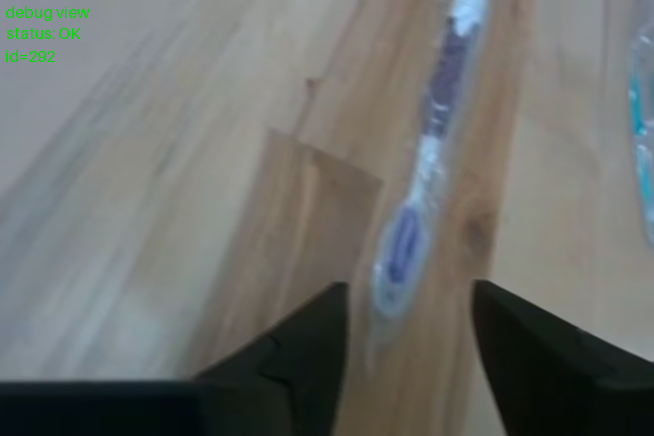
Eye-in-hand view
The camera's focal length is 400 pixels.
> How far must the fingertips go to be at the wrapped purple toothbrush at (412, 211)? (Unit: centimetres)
About 3.4 cm from the wrapped purple toothbrush at (412, 211).
